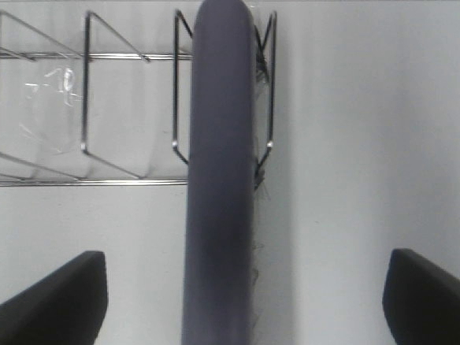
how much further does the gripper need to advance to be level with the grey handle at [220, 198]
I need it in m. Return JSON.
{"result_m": 0.041}
